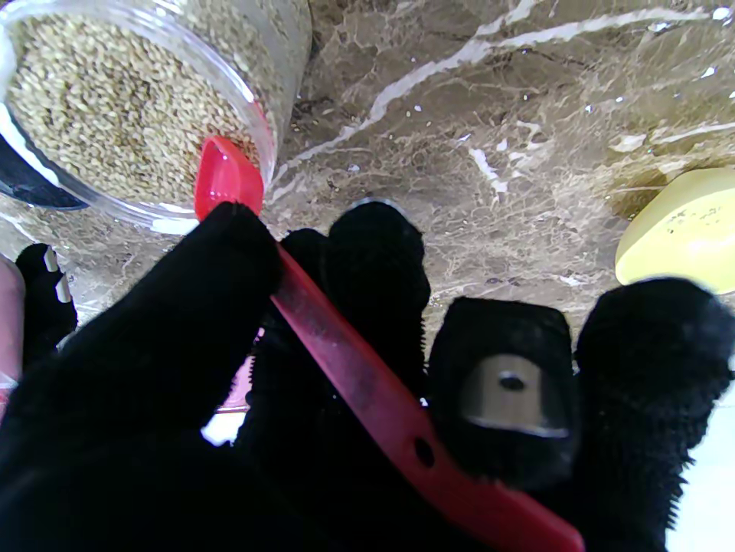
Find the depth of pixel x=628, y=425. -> About 66 mm from the camera.
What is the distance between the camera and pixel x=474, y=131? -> 225 mm, roughly.
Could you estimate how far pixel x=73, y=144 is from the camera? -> 138 mm from the camera.
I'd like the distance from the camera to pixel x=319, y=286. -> That's 92 mm.
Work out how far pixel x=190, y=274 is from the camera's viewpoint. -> Pixel x=190, y=274 sits about 75 mm away.
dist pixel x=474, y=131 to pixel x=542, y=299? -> I get 193 mm.
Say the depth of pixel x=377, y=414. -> Pixel x=377, y=414 sits about 70 mm away.
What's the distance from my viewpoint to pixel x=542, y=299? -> Maybe 363 mm.
